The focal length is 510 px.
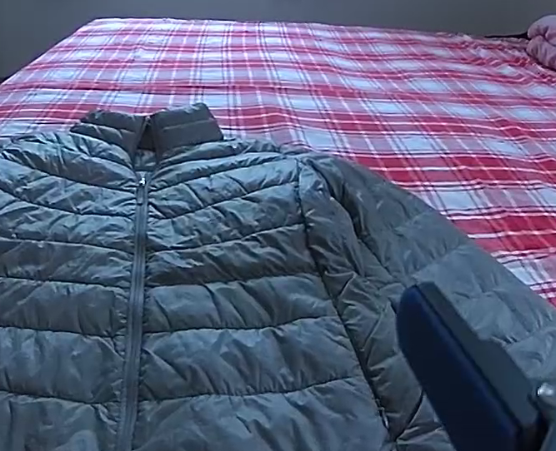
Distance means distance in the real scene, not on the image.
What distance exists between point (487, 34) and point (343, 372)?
2560 millimetres

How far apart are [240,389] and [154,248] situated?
0.658ft

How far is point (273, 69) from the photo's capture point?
3.656 ft

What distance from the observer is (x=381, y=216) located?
57.2 centimetres

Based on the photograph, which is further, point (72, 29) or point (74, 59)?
point (72, 29)

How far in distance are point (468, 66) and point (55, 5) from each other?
2035 millimetres

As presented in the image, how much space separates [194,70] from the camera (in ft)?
3.56

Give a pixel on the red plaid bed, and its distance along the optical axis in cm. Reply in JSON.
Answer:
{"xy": [361, 104], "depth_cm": 96.1}

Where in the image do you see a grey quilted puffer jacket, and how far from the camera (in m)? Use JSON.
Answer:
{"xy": [144, 320], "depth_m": 0.419}

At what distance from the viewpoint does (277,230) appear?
50.8 cm

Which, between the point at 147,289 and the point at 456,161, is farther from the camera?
the point at 456,161

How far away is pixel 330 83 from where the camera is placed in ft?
3.48

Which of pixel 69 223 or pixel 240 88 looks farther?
pixel 240 88

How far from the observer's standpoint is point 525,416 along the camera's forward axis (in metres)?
0.08

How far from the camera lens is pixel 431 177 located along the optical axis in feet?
2.36

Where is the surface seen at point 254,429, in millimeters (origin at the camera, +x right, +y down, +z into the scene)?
(-11, 144, 339)

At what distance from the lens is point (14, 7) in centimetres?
221.7

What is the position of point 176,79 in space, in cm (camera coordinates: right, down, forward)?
(-21.1, -30.6, 102.7)

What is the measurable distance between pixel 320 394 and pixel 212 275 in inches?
6.27
